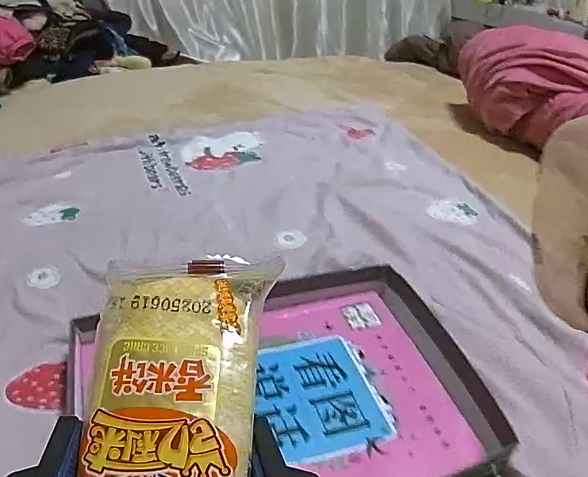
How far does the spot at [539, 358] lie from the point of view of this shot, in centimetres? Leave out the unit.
41.4

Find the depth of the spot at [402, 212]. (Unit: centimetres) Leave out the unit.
62.2

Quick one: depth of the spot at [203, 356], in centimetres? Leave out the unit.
11.0

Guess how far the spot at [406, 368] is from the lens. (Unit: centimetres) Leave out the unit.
40.1

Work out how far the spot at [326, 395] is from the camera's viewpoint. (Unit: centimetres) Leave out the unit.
37.2

